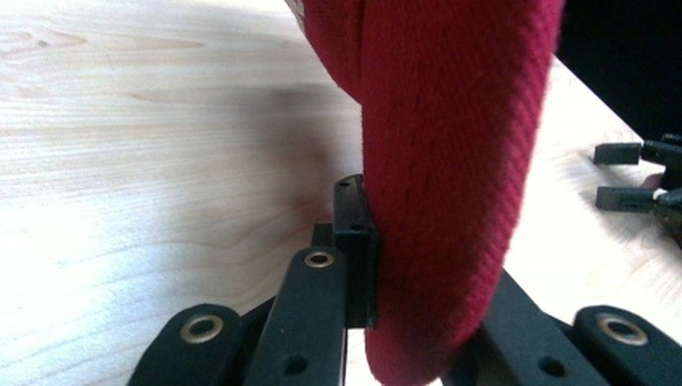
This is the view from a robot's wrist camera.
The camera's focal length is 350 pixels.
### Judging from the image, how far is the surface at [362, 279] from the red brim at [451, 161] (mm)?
39 mm.

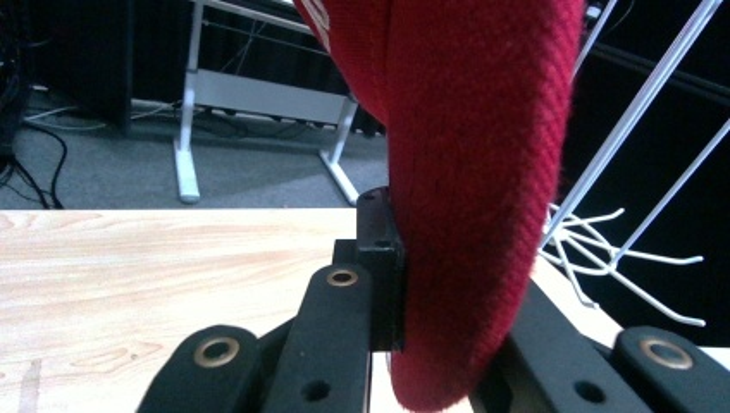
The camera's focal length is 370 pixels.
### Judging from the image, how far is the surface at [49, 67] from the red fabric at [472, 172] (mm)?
1967 mm.

